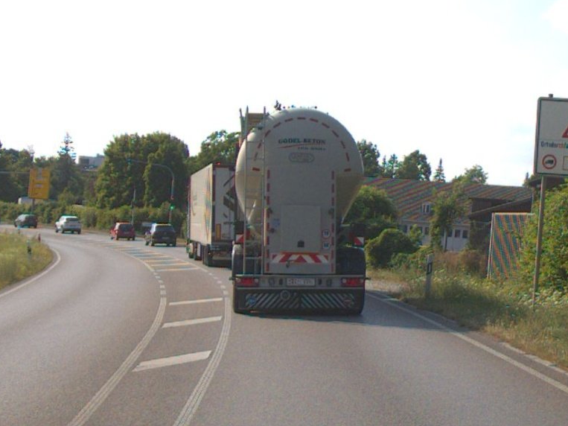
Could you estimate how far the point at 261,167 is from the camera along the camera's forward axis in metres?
22.6

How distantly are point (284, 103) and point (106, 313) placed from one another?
5095 millimetres

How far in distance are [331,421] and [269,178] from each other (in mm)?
15249

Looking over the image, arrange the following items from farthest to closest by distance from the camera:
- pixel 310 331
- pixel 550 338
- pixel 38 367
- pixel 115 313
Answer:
pixel 115 313
pixel 310 331
pixel 550 338
pixel 38 367

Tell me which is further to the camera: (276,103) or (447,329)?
(276,103)

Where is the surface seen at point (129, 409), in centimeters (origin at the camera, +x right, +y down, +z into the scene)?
(-134, 164, 1067)

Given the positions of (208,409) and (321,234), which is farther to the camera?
(321,234)

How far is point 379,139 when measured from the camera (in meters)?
23.0

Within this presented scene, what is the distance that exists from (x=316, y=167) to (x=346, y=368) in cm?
893

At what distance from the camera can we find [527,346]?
53.8 ft

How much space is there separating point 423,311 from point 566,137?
18.2ft

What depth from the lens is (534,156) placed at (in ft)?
64.2

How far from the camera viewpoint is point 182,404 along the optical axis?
35.8ft

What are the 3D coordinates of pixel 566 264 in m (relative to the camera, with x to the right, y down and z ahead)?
(6.22, 1.07, 26.10)

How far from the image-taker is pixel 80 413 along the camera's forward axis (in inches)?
408

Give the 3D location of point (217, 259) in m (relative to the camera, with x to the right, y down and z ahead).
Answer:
(-2.58, 1.75, 47.62)

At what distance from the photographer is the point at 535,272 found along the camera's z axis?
28.7 metres

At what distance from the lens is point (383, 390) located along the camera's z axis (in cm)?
1192

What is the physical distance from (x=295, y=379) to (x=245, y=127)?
10818 millimetres

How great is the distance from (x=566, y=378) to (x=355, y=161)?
34.3ft

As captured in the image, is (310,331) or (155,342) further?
(310,331)

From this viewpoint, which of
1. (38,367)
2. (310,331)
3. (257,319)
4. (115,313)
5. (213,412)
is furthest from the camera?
(115,313)

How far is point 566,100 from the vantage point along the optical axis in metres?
19.7
